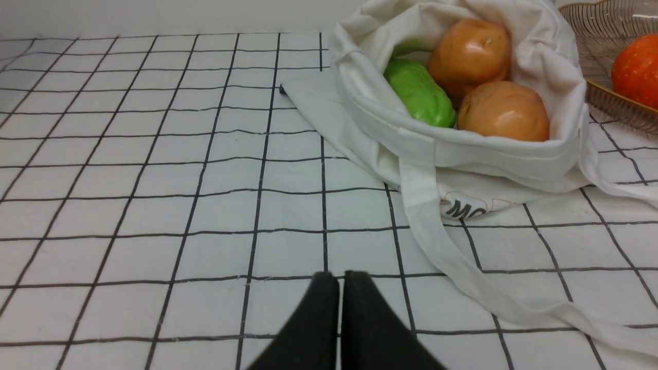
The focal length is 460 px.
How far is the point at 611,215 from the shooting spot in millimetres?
319

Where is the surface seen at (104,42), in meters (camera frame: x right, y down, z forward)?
(-0.248, -0.163, 0.511)

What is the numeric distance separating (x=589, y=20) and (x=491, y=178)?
0.987ft

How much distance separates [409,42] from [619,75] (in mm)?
190

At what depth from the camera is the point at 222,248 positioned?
294mm

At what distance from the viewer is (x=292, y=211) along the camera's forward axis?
0.319 m

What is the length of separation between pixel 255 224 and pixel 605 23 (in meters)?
0.444

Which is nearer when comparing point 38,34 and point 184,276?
point 184,276

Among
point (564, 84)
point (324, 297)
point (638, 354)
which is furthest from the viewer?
point (564, 84)

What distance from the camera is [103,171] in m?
0.349

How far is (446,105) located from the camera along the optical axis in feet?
1.090

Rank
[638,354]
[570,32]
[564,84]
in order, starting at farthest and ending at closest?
[570,32]
[564,84]
[638,354]

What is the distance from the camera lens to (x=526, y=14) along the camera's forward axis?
0.337 meters

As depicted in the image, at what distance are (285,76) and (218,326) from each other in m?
0.277

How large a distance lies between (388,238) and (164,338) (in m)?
0.145

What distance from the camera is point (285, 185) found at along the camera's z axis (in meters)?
0.339

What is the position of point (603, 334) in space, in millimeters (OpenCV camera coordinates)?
(145, 77, 248)

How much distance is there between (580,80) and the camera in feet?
0.971

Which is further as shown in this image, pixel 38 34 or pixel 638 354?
pixel 38 34

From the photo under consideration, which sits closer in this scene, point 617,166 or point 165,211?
point 165,211

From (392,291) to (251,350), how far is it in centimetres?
8.7

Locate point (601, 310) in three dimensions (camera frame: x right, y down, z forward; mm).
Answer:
(153, 68, 264)

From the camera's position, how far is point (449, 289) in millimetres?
274
